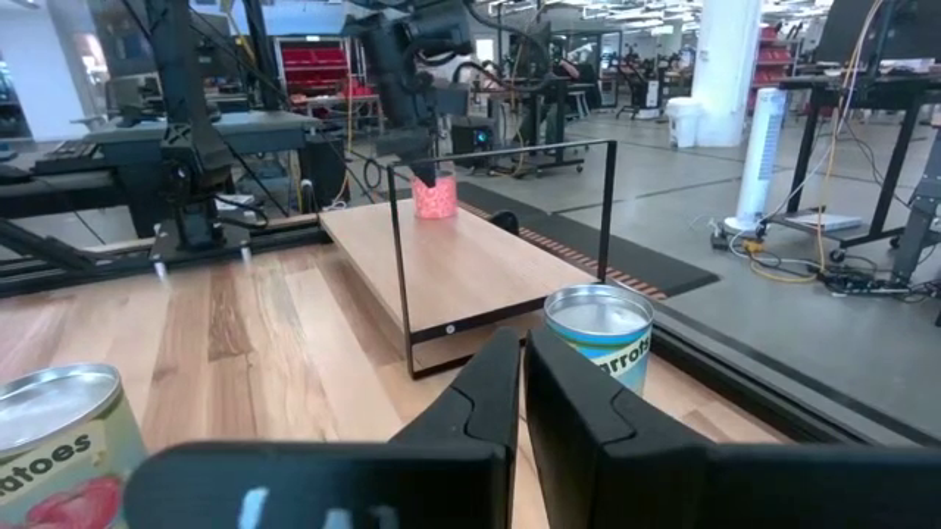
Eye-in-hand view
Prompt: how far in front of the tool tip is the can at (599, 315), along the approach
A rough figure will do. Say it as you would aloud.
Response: Seventeen centimetres

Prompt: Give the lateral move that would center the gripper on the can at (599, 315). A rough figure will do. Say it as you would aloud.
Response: Right: seven centimetres

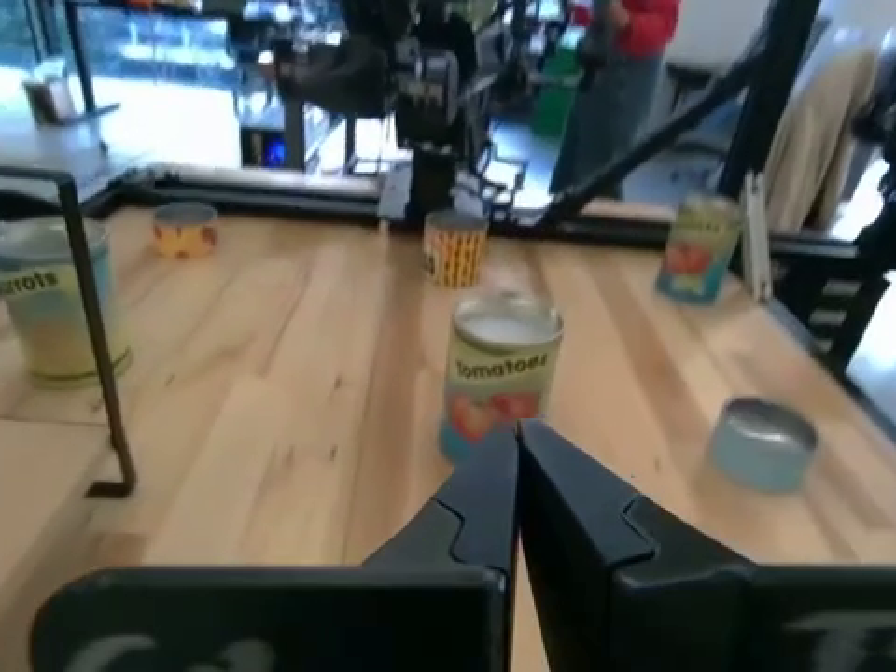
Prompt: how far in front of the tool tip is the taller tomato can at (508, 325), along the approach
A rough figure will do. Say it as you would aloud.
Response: Twenty-four centimetres

